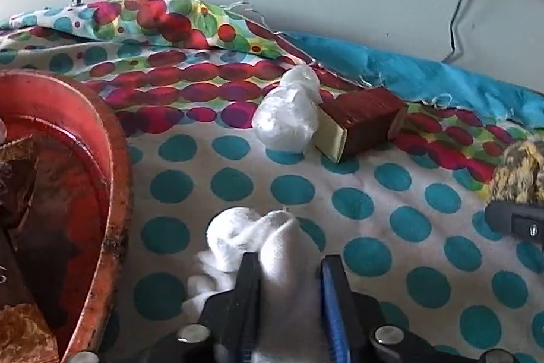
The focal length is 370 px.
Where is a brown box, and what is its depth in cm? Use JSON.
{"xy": [366, 119], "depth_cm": 21.7}
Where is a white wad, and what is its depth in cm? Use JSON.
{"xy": [289, 113], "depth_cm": 19.9}
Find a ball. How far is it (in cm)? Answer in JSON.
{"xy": [530, 173], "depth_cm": 16.6}
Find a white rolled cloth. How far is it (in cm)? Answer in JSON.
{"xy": [247, 232], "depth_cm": 12.1}
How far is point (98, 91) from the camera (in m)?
0.261
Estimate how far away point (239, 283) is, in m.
0.100
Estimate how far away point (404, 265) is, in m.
0.173
